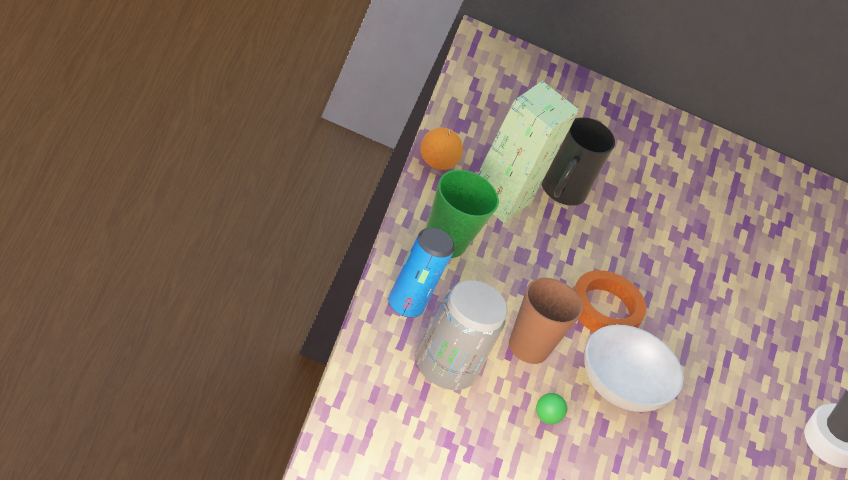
The cup at column 462, row 207 is at a depth of 4.2 meters.
Seen from the camera, the ball at column 551, row 408 lies at a depth of 4.0 meters.
In the real scene, the bowl at column 632, row 368 and the cup at column 462, row 207 are separated by 0.3 meters, point to point.
Measured from the camera, the bowl at column 632, row 368 is 4.2 meters away.
Along the camera's viewing axis, the spot at column 565, row 334 is 4.1 meters out.
